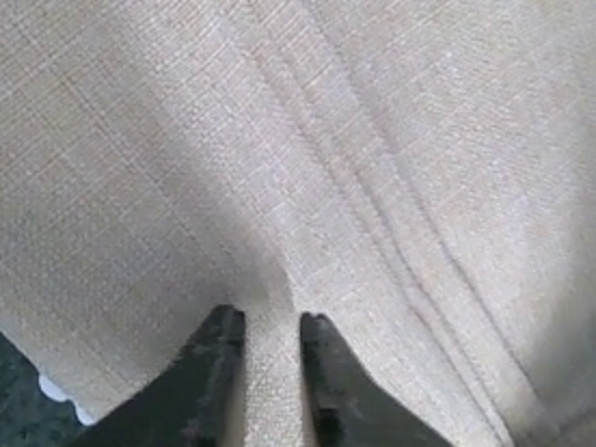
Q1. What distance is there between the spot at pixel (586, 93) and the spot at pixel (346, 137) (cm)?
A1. roughly 5.5 cm

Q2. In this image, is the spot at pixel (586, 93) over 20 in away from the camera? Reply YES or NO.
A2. NO

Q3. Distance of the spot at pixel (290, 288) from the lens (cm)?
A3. roughly 16.8 cm

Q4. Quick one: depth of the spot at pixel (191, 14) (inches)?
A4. roughly 5.5 in

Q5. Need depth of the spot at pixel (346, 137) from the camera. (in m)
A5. roughly 0.165 m

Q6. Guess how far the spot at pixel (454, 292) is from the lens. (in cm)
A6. roughly 19.0 cm

